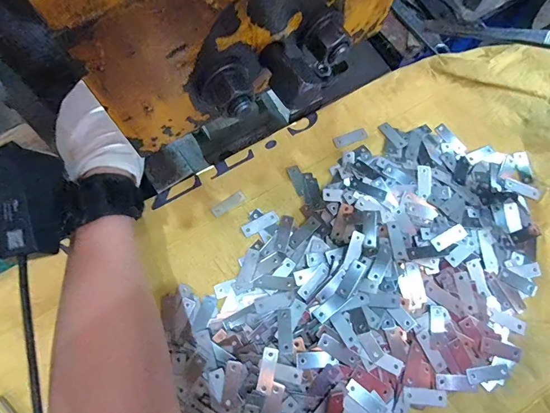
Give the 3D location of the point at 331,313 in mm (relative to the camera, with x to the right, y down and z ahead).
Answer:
(47, 90, 296)

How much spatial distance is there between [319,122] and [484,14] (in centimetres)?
56.7

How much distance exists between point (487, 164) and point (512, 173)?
0.025m

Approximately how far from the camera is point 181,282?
1.022 feet

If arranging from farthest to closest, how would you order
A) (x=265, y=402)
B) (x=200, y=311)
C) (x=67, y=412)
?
(x=200, y=311)
(x=265, y=402)
(x=67, y=412)

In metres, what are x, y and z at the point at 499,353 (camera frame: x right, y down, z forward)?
(0.189, 0.124, 0.295)

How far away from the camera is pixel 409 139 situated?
0.357 m

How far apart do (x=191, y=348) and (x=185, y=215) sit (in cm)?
11.8

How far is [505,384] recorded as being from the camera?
0.289 m

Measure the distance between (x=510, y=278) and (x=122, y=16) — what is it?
1.168ft

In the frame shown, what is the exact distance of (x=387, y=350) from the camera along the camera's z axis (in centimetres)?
29.1

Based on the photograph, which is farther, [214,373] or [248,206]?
[248,206]

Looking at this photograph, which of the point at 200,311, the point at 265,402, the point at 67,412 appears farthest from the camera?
the point at 200,311

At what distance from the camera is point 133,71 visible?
139 millimetres

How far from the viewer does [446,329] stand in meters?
0.298

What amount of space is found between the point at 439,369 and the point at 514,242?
0.458 feet

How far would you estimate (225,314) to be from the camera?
0.303m

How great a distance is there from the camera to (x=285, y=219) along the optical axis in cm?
33.4

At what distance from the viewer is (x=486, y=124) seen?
37.2 centimetres

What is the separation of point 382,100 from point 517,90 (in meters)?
0.146

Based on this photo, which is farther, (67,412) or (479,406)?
(479,406)

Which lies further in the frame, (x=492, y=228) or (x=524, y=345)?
(x=492, y=228)

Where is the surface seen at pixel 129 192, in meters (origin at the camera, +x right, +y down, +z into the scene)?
(-0.110, -0.010, 0.265)
